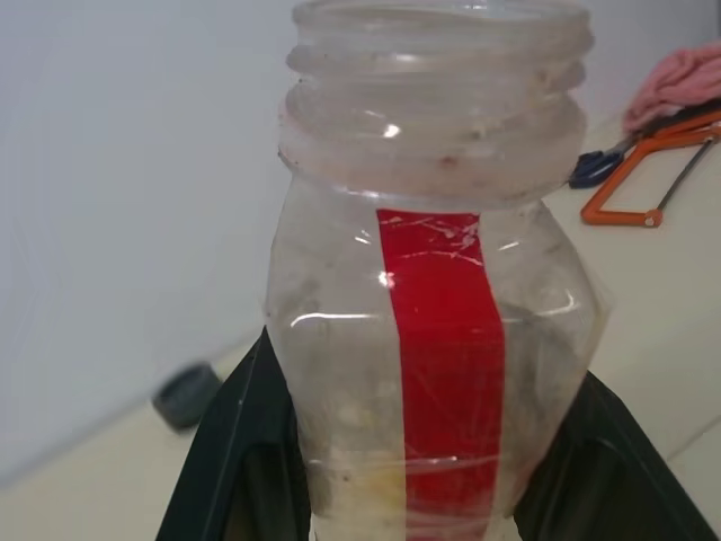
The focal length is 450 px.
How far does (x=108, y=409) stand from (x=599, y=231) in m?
0.527

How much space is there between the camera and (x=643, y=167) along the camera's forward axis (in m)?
0.464

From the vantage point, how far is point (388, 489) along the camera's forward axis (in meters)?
0.064

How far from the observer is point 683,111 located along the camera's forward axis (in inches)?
19.58

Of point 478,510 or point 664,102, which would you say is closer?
point 478,510

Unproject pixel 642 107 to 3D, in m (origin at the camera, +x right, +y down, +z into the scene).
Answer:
(0.331, -0.194, 0.514)

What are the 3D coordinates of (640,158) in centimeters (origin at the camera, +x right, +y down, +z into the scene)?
(30.5, -12.5, 47.9)

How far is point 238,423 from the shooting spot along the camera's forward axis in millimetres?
61

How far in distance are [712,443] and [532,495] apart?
198 mm

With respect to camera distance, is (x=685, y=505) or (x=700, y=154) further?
(x=700, y=154)

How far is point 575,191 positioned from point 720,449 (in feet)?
1.107

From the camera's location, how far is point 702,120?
480 mm

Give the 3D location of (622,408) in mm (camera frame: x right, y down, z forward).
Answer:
(41, 21, 69)

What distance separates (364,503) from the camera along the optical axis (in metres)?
0.066

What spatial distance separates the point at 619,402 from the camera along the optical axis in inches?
2.72

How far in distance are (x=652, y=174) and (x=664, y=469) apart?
18.72 inches

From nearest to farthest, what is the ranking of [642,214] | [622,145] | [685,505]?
[685,505], [642,214], [622,145]

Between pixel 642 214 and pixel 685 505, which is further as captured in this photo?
pixel 642 214

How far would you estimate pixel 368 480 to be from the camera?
64 mm

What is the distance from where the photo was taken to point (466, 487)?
64 millimetres

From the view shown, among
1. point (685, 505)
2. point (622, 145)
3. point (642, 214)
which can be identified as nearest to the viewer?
point (685, 505)

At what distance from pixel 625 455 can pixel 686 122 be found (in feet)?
1.870
